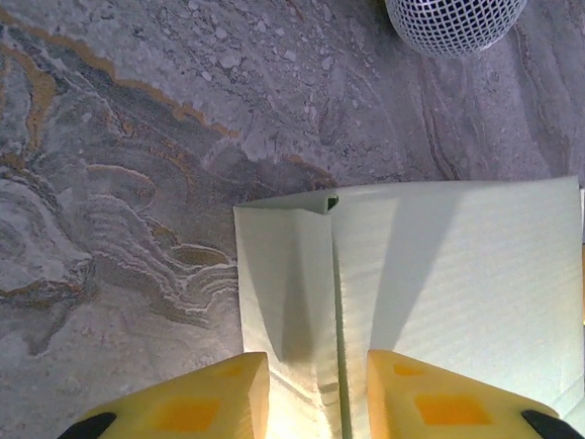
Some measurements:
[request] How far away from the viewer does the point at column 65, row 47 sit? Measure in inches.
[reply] 3.5 in.
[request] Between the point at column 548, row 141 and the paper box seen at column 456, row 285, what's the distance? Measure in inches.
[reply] 8.4 in.
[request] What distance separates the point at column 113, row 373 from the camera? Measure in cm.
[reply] 9.8 cm.
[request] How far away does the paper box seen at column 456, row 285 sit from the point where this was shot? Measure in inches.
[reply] 4.4 in.
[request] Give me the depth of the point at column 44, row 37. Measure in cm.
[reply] 8.7 cm.
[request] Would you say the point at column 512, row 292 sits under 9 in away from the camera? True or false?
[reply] True.
